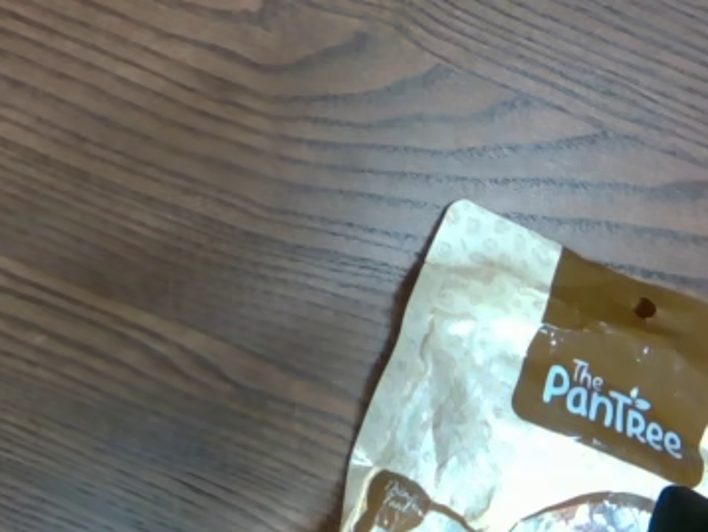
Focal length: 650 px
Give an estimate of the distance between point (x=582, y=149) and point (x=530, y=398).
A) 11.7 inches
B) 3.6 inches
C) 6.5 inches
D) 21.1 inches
B)
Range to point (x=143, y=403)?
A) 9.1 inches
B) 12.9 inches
A)
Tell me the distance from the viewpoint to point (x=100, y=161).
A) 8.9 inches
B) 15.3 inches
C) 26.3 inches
A)
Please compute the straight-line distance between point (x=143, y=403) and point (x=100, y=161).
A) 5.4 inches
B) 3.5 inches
B)
